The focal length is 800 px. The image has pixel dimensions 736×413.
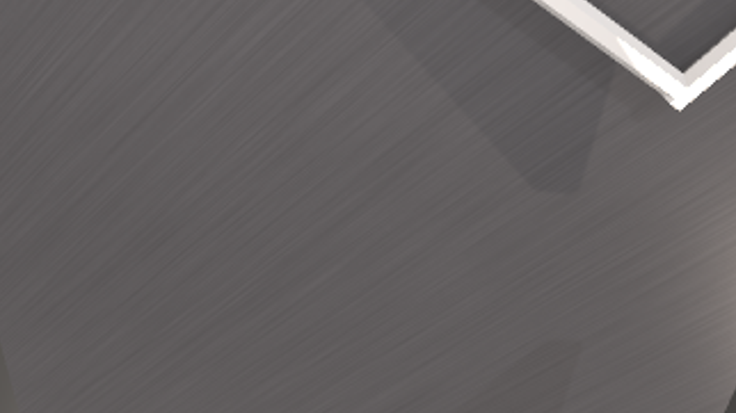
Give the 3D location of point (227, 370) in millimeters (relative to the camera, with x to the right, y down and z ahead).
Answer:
(-24, 27, 136)

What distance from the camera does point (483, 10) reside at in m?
0.095

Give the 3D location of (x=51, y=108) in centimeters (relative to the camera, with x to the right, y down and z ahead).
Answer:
(-4.2, -1.3, 10.2)

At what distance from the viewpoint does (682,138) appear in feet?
0.355

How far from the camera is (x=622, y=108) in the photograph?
10.5cm

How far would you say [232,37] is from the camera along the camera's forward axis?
96 millimetres

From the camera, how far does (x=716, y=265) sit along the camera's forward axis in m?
0.123

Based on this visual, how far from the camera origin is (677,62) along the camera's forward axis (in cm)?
10.1

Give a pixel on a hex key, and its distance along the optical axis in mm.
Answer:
(588, 14), 93 mm

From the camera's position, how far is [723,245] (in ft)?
0.395

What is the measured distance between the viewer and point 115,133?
105 mm
